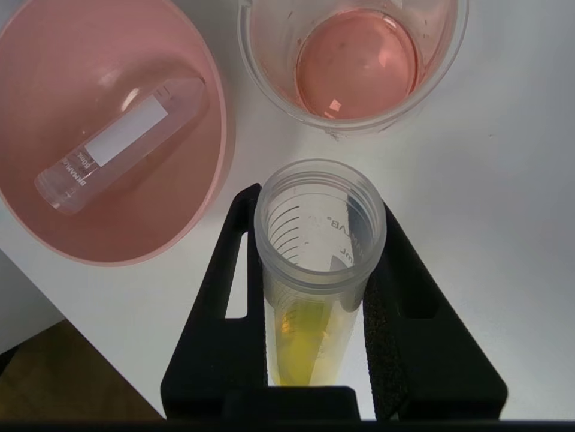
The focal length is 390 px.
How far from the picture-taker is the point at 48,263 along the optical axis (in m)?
0.313

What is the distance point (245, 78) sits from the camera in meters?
0.257

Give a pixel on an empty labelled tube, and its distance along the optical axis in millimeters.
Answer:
(121, 144), 221 millimeters

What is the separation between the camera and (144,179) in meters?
0.267

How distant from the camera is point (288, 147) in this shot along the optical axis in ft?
0.849

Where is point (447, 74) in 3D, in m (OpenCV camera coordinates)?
(0.095, -0.084, 0.231)

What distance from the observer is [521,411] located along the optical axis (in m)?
0.252

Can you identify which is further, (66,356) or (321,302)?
(66,356)

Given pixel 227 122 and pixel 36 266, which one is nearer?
pixel 227 122

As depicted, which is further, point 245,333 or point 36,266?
point 36,266

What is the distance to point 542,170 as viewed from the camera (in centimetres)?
22.9

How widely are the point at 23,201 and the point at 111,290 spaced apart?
0.360ft

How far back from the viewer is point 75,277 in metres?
0.310

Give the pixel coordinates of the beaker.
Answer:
(260, 72)

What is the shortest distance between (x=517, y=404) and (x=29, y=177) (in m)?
0.339

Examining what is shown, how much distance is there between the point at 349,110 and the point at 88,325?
0.268 m

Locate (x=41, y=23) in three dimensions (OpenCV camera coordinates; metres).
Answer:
(-0.134, -0.105, 0.203)

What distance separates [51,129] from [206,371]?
23.9cm

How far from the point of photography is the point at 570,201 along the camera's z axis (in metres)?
0.228
